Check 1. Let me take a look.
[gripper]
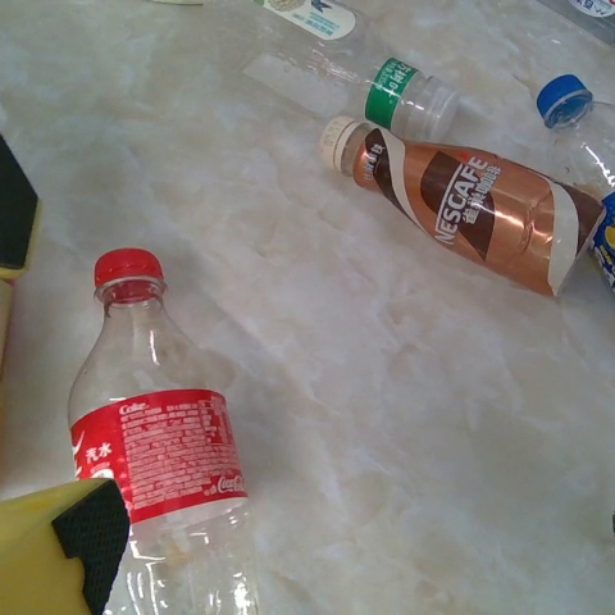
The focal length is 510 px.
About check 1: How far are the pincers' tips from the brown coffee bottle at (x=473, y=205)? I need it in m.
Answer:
0.194 metres.
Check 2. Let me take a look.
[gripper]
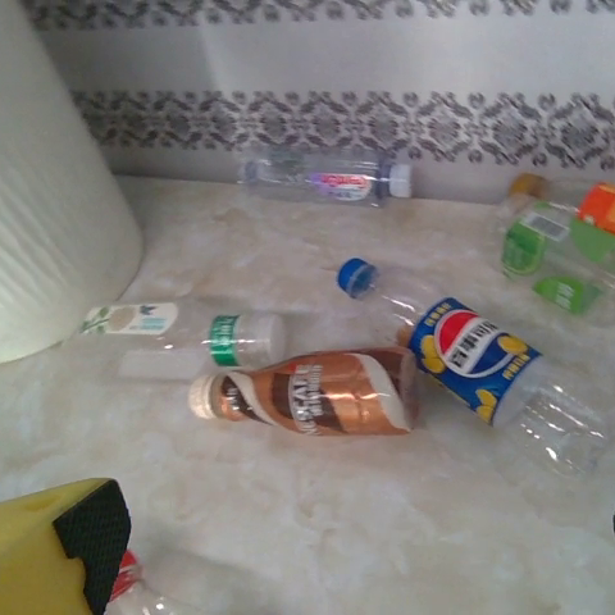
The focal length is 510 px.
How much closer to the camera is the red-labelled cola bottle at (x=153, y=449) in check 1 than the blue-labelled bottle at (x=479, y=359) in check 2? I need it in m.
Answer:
0.131 metres.
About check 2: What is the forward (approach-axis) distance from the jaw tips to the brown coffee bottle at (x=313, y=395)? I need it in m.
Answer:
0.198 metres.
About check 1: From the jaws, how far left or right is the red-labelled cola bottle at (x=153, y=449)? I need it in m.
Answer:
Left by 0.081 metres.
